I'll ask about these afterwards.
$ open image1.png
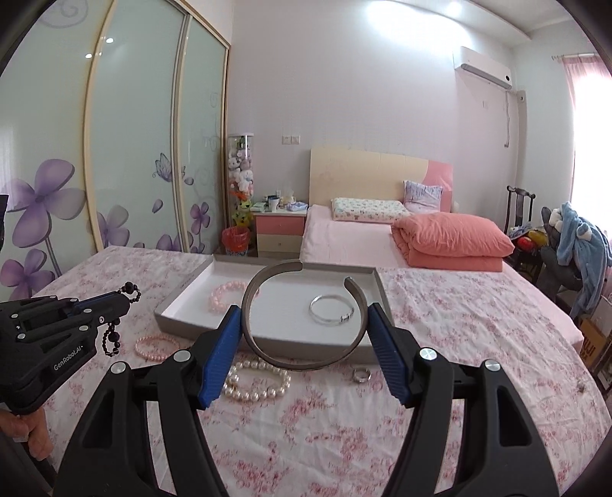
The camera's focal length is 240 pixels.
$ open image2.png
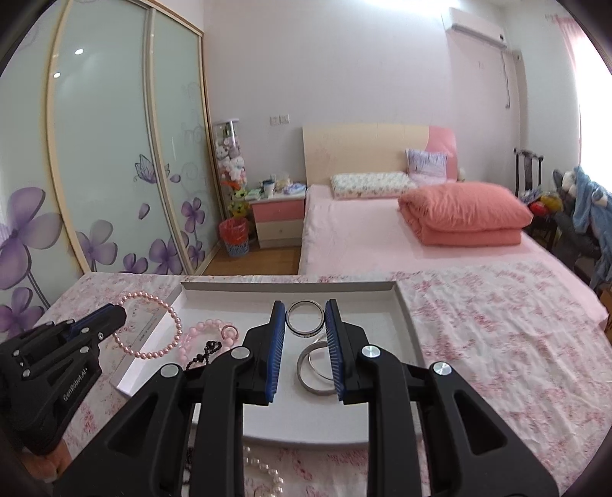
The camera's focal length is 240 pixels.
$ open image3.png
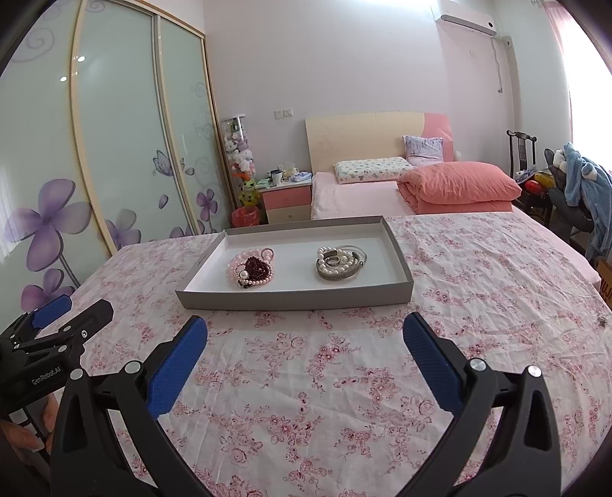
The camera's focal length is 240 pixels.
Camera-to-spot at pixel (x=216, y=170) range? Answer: 2.08m
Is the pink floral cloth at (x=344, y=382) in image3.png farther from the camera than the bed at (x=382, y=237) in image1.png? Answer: Nope
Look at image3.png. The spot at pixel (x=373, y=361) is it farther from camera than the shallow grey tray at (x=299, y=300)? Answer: Nope
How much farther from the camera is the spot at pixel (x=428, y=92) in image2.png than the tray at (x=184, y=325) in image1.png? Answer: 1.39m
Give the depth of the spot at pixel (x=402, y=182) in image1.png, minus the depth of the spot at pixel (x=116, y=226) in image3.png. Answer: 1.18m
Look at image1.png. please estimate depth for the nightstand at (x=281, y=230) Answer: 2.07m
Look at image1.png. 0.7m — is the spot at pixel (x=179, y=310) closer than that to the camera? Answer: Yep
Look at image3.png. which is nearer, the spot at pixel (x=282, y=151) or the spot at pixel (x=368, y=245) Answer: The spot at pixel (x=368, y=245)
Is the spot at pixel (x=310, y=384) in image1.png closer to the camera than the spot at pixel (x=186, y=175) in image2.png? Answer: Yep
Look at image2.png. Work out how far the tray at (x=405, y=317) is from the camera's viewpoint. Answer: 0.25m
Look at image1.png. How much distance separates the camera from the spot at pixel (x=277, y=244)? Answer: 2.13m
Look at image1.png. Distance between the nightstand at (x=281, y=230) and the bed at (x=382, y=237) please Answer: 0.91m
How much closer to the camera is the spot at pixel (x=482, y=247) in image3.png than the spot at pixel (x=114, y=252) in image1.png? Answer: 0.19m
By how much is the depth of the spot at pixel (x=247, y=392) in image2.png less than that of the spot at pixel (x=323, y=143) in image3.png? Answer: 1.99m
